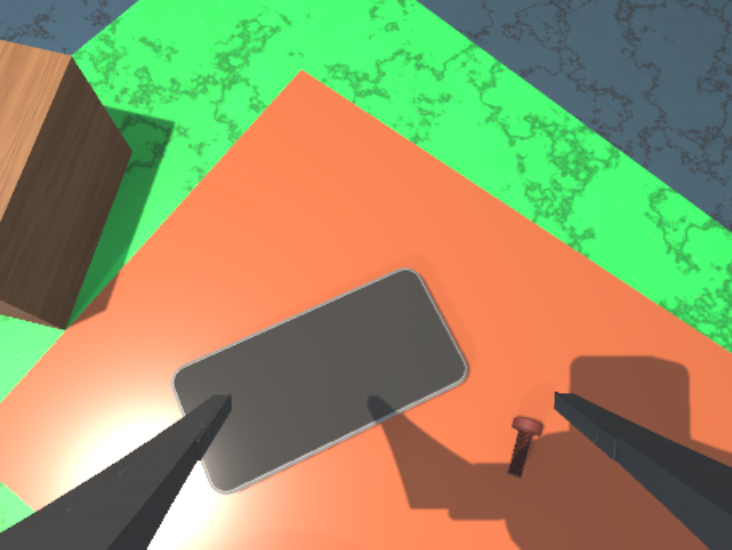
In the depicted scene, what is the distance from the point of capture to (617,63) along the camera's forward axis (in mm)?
1392

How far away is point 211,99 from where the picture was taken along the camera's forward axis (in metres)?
0.35

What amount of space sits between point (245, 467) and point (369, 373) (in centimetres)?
8.2

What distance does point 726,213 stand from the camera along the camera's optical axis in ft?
4.21

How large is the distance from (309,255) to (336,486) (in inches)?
5.19

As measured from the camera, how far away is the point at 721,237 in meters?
0.35

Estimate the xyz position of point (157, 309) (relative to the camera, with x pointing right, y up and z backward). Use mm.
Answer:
(-120, -20, -305)

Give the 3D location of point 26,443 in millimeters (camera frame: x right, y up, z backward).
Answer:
(-183, -91, -276)

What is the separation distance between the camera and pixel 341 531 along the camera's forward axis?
275mm

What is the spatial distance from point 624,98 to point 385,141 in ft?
4.00

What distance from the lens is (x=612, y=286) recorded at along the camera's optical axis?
0.33m

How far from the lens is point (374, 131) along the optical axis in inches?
13.85

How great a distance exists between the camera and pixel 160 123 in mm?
344
